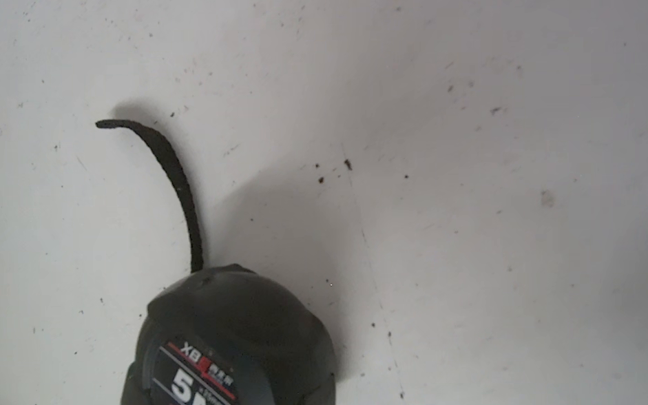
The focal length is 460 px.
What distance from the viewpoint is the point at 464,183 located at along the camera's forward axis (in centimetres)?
14.7

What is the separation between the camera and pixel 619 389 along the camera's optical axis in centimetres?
12.6

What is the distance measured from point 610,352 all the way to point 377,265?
0.071 metres

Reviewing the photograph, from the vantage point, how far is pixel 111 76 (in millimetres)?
224

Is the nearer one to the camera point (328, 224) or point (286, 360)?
point (286, 360)

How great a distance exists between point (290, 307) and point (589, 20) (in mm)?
117

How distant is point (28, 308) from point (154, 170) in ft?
0.399

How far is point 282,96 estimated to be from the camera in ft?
0.588

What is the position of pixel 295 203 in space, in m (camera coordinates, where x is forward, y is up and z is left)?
(0.174, -0.001, 0.011)

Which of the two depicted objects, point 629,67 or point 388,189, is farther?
point 388,189

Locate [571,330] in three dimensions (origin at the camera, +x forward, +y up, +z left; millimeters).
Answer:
(132, -34, -70)

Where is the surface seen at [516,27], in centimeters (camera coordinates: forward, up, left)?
(14.3, 4.7, -5.6)

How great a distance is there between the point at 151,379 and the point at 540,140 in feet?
0.464

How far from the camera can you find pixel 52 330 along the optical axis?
9.50 inches

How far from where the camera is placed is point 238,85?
0.189 metres

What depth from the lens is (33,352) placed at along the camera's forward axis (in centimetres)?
24.9

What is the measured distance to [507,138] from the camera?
0.142 meters

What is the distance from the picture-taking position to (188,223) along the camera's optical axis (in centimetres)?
19.2

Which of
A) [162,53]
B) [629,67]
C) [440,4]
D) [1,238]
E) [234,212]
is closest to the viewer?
[629,67]

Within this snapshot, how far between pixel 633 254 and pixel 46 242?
0.262 meters

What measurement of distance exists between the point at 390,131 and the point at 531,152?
0.143 ft

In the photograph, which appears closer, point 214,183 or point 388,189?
point 388,189

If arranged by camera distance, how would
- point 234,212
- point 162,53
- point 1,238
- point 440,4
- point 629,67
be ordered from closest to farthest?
point 629,67 → point 440,4 → point 234,212 → point 162,53 → point 1,238
